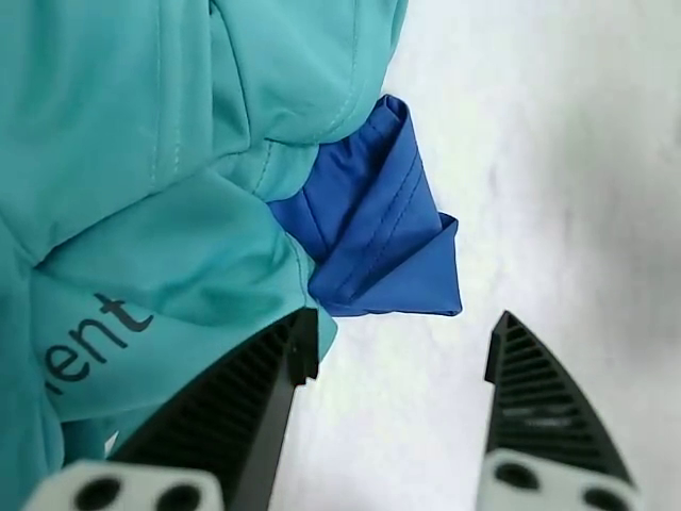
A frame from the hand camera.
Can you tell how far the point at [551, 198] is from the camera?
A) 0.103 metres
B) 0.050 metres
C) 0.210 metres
C
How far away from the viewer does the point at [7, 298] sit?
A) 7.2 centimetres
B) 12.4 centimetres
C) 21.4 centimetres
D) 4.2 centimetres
B
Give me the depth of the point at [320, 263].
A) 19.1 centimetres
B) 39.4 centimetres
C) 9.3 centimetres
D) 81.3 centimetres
A
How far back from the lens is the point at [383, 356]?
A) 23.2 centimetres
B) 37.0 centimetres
A
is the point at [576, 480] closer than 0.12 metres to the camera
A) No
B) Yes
B
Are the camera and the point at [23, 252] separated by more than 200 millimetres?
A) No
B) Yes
A
